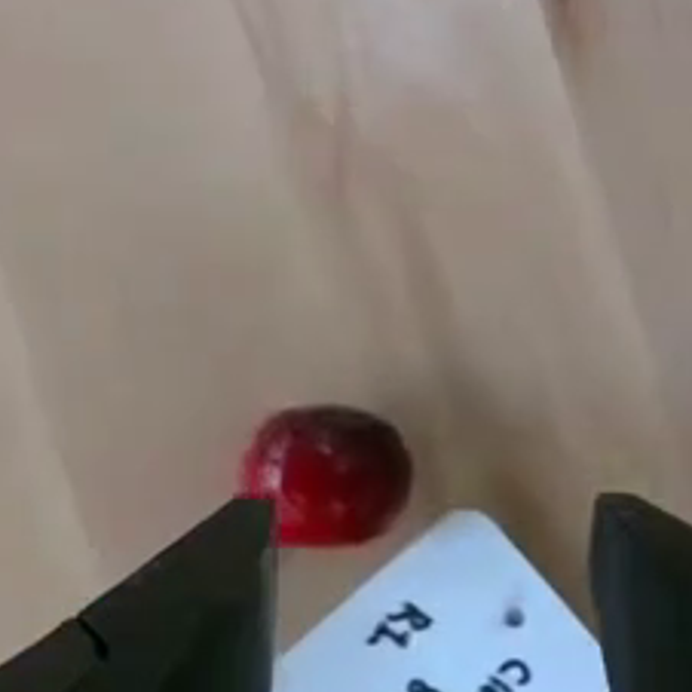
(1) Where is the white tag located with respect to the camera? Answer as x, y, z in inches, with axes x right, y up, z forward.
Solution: (0.4, -1.8, 5.9)
